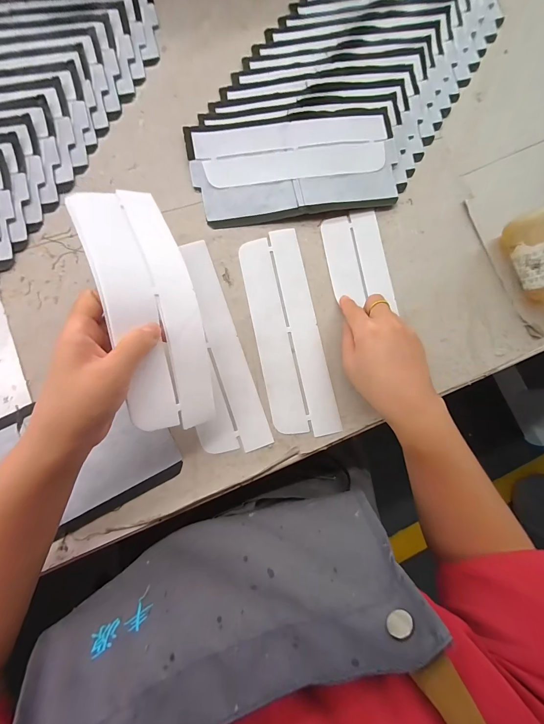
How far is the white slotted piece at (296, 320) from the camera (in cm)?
32.2
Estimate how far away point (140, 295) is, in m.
0.231
